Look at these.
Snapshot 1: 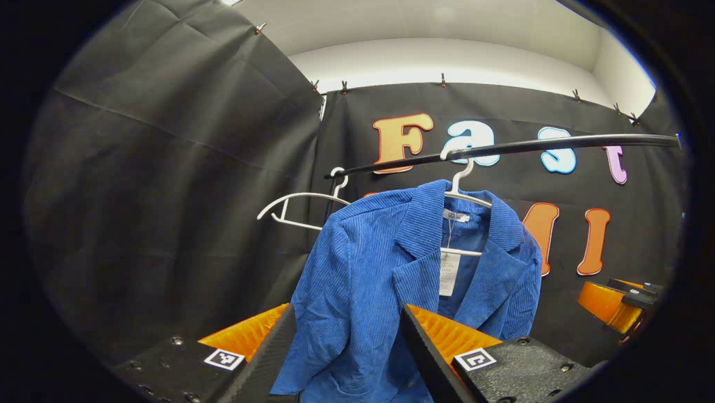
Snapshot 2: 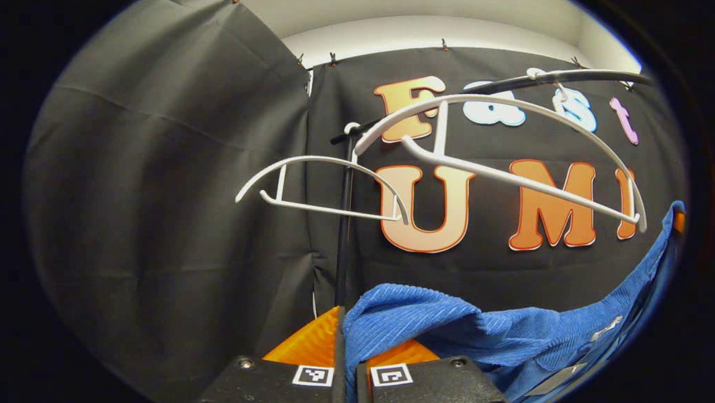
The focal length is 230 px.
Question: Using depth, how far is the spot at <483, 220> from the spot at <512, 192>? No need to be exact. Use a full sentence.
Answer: The distance of the spot at <483, 220> from the spot at <512, 192> is about 13 cm.

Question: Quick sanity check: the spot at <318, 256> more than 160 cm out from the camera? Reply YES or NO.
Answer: NO

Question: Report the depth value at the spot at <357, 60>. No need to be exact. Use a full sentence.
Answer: In this image, the depth of the spot at <357, 60> is roughly 82 cm.

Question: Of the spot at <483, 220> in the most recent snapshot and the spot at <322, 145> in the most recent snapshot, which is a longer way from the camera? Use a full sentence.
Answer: Seen from the camera, of the spot at <483, 220> in the most recent snapshot and the spot at <322, 145> in the most recent snapshot the further one is the spot at <322, 145> in the most recent snapshot.

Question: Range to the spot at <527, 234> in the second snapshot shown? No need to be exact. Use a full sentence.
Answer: Looking through the camera, the spot at <527, 234> in the second snapshot shown is about 51 cm away.

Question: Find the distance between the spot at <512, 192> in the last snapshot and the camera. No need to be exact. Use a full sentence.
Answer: Judging by eye, the spot at <512, 192> in the last snapshot is 55 cm from the camera.

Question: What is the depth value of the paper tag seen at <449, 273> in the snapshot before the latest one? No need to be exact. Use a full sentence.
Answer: From the lens, the paper tag seen at <449, 273> in the snapshot before the latest one is about 31 cm away.

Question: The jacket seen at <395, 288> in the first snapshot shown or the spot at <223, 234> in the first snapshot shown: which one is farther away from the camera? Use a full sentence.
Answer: Of the jacket seen at <395, 288> in the first snapshot shown and the spot at <223, 234> in the first snapshot shown, the more distant from the viewpoint is the spot at <223, 234> in the first snapshot shown.

